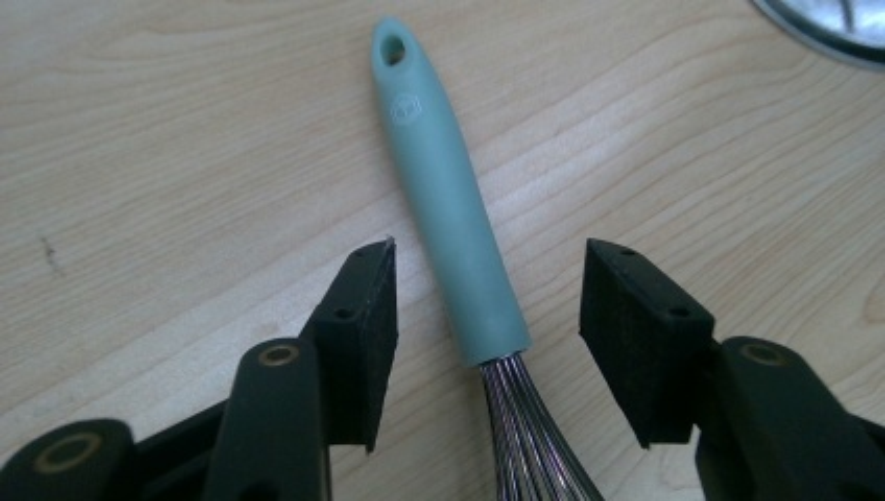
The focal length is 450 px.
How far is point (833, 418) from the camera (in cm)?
5.4
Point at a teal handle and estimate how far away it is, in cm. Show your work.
Position in the image: (428, 147)
Edge pixels: (409, 200), (474, 178)
Span in pixels = √((474 − 409)² + (200 − 178)²) = 69 px
Actual span ≈ 2.2 cm
Distance from the camera = focal length × actual span ÷ span in pixels = 450 × 2.2 ÷ 69 = 14.3 cm
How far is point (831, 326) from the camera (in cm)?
16.4
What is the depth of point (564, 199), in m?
0.168
